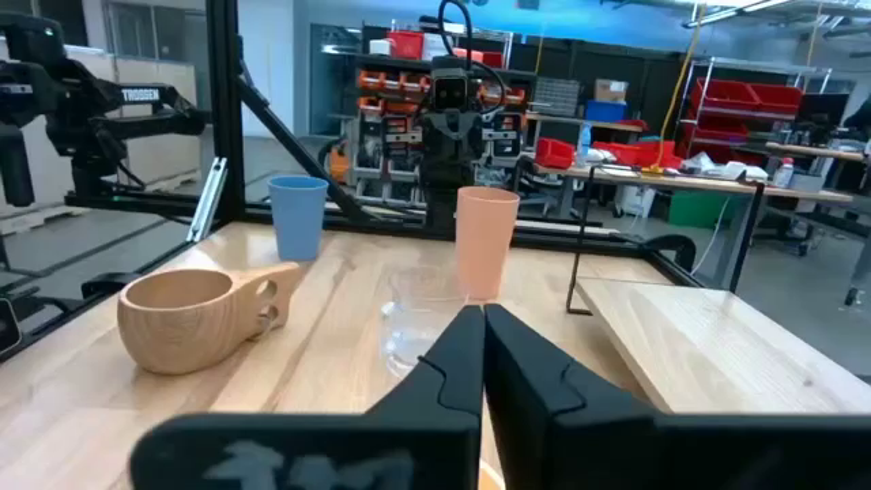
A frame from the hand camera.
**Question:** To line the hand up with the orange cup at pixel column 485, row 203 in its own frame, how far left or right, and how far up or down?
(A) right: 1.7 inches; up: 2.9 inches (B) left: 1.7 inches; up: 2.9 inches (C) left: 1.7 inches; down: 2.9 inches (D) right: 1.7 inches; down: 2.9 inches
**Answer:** (D) right: 1.7 inches; down: 2.9 inches

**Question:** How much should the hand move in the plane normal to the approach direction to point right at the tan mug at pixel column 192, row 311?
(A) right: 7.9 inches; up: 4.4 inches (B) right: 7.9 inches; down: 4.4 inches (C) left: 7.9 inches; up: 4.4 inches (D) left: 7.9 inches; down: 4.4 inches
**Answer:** (D) left: 7.9 inches; down: 4.4 inches

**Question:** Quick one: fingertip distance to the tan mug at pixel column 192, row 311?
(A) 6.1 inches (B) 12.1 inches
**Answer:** (B) 12.1 inches

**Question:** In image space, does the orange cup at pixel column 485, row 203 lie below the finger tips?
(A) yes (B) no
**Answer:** (B) no

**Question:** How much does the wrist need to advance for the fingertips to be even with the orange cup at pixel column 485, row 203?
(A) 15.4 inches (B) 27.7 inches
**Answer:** (A) 15.4 inches

